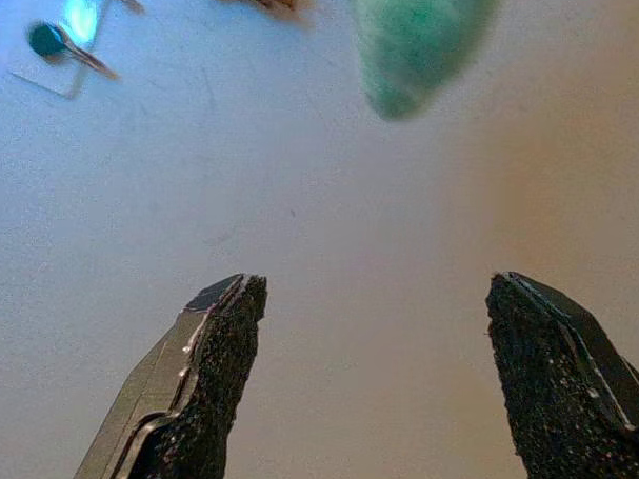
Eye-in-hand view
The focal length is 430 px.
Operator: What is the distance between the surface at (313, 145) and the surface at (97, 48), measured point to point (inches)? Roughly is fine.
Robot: 5 in
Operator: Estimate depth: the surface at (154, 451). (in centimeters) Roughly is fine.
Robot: 6 cm
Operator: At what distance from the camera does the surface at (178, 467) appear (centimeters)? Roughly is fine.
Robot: 7 cm
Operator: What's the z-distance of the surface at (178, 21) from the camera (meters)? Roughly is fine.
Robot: 0.23 m
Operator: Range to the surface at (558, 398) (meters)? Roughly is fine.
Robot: 0.08 m
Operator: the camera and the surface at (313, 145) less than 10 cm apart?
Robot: no
